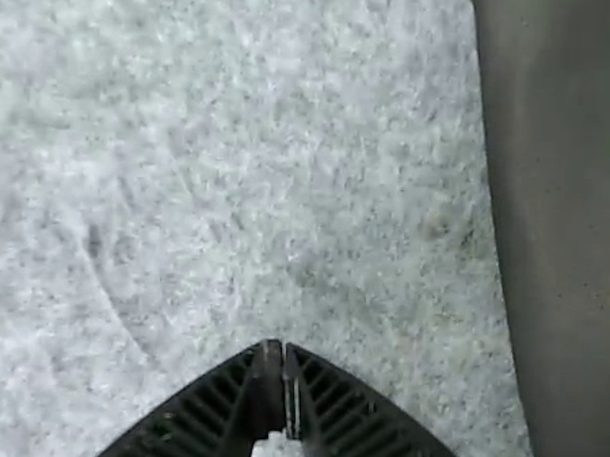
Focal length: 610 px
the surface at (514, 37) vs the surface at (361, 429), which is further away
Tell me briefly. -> The surface at (514, 37).
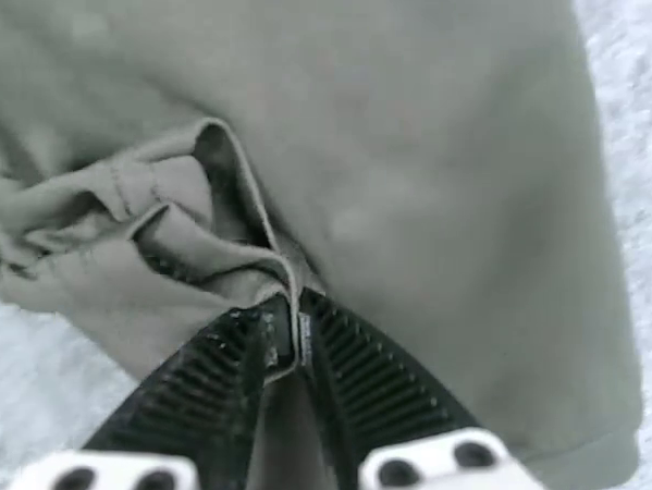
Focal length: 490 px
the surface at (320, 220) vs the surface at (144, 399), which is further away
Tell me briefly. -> The surface at (320, 220).
